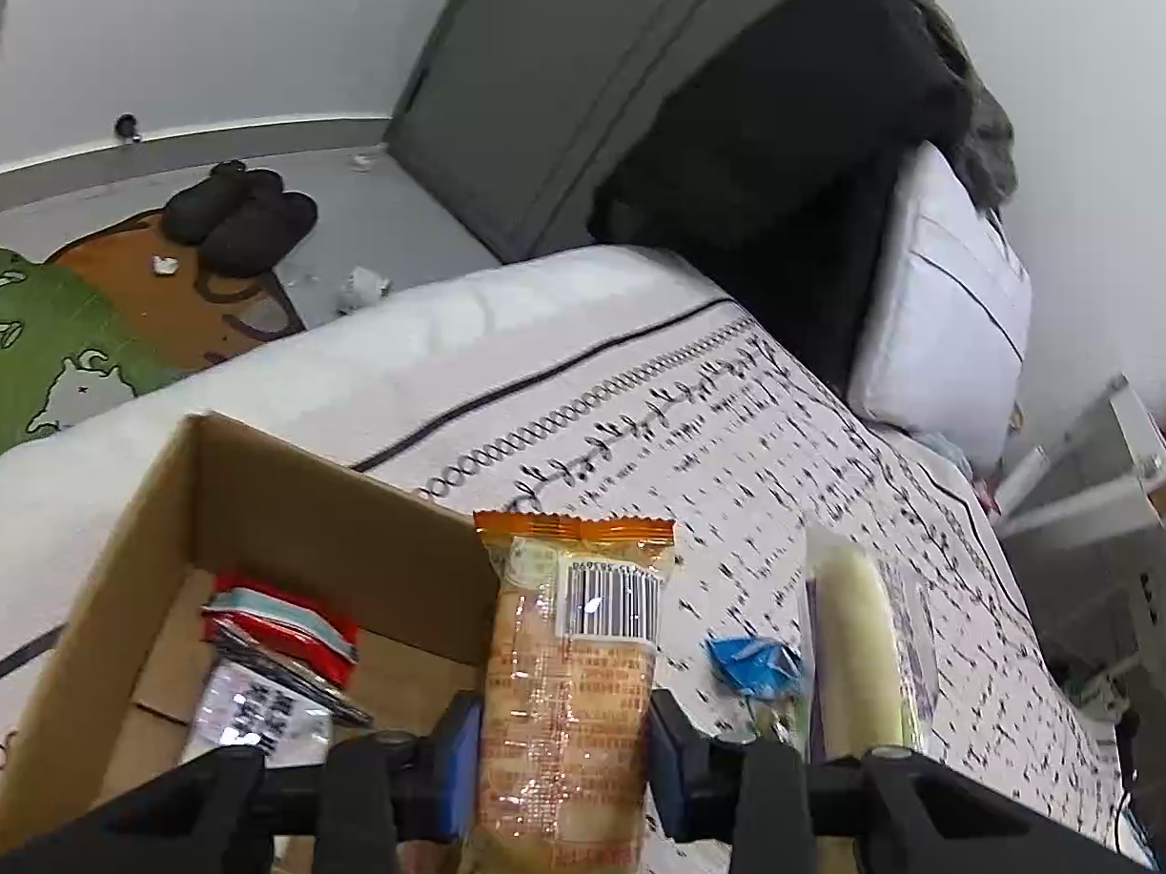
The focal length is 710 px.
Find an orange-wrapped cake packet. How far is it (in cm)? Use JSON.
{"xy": [568, 664], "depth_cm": 13.7}
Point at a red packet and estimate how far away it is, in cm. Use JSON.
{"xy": [280, 626], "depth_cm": 26.8}
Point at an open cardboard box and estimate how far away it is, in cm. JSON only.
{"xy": [124, 558], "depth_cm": 19.1}
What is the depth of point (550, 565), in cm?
14.6
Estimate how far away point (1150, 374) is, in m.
0.733
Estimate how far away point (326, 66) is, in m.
1.119
